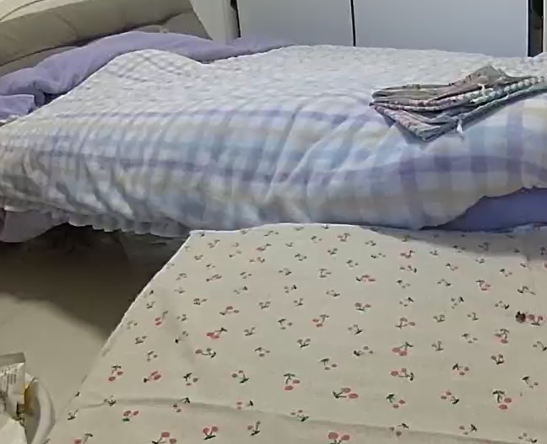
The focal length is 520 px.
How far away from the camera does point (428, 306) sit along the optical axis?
0.43 meters

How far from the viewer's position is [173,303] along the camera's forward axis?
1.578 feet

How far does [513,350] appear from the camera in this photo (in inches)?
14.32

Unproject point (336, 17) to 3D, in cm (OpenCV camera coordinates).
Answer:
(31.1, -110.9, 259.8)

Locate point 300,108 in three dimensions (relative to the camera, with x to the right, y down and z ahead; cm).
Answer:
(3.7, -16.3, 72.3)

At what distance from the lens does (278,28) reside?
2.83 metres

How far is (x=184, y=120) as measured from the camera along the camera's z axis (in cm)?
82.8

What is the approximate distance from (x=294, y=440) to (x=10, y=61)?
187.2cm

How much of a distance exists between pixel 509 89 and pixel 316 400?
0.40m

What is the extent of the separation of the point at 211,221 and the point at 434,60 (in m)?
1.06

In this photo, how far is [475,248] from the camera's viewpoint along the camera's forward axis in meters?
0.52

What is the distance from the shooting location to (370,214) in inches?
22.76

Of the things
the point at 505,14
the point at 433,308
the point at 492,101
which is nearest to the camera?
the point at 433,308

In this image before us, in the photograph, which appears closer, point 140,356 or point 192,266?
point 140,356

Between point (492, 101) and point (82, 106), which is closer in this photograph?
point (492, 101)

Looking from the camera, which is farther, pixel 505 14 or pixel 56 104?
pixel 505 14

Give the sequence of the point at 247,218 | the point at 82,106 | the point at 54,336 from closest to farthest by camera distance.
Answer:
1. the point at 247,218
2. the point at 54,336
3. the point at 82,106

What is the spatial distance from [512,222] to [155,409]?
16.60 inches

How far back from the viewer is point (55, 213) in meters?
1.06

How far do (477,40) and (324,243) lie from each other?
2.08 m

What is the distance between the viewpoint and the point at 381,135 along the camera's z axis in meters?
0.61

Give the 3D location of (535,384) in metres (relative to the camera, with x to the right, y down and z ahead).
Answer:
(0.190, 0.105, 0.327)

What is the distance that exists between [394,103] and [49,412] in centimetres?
52.8
